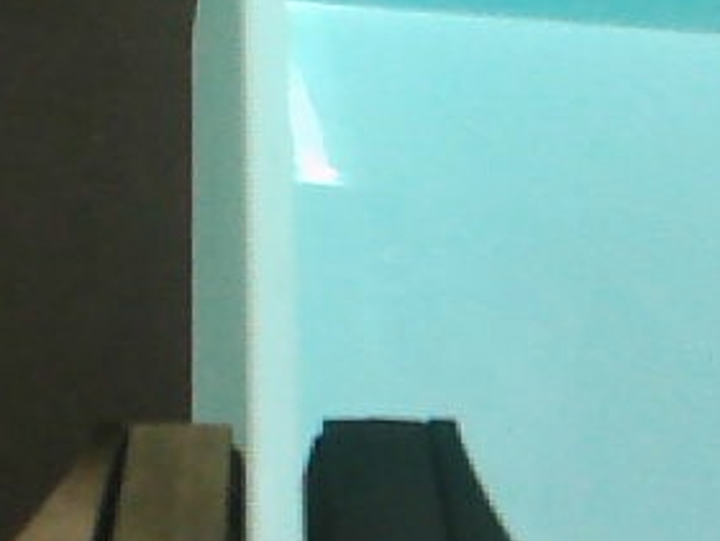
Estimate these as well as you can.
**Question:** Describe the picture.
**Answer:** Two gripper fingers sit on either side of the pale rim of a light blue, bin-like object, with a dark brown surface to the left.

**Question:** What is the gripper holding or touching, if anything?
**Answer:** Possibly nothing; its fingers straddle a pale blue rim

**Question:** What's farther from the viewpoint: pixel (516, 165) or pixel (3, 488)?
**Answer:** Pixel (3, 488).

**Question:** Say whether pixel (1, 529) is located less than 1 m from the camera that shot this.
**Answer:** Yes

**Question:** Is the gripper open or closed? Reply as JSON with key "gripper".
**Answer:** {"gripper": "open"}

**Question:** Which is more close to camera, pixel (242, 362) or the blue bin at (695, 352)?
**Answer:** That's pixel (242, 362).

